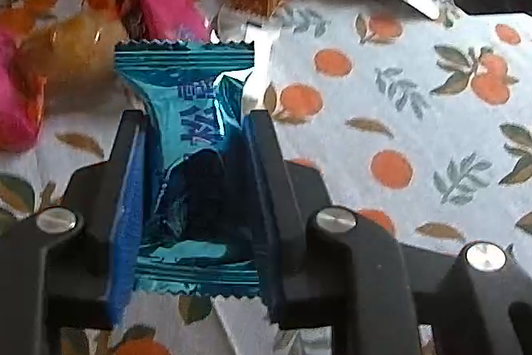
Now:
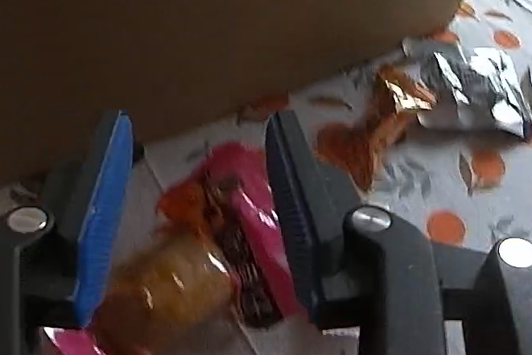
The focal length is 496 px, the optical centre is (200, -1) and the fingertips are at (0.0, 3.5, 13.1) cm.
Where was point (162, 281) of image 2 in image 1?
[69, 29]
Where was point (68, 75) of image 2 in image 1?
out of view
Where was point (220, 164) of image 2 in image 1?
out of view
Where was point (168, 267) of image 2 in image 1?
[76, 21]
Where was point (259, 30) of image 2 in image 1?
out of view
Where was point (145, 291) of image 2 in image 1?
[53, 33]
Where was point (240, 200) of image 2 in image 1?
out of view
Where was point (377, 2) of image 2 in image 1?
out of view
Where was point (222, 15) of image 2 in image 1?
out of view
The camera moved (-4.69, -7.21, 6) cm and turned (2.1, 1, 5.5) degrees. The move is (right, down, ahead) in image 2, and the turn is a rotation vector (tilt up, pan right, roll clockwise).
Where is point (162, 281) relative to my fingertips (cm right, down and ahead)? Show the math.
In image 1: (69, 29)
Lens distortion: too large to triangulate
Estimated depth ≈ 15.3 cm
Right of the camera ≈ -1.3 cm
Down from the camera ≈ 9.8 cm
From the fingertips = (right, down, depth) - fingertips = (-1.3, 9.8, 15.3) - (0.0, 3.5, 13.1) = (-1.3, 6.3, 2.2) cm
Between the fingers? no
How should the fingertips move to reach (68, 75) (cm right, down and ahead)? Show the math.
In image 1: out of view, so can't triangulate
Estimated depth ≈ 18.7 cm
Right of the camera = (x - centre x) × depth / focal length = (68 - 200) × 18.7 / 496 = -5.0 cm
Down from the camera = (y - centre y) × depth / focal length = (75 - (-1)) × 18.7 / 496 = 2.9 cm
From the fingertips = (right, down, depth) - fingertips = (-5.0, 2.9, 18.7) - (0.0, 3.5, 13.1) = (-5.0, -0.6, 5.6) cm
Between the fingers? no
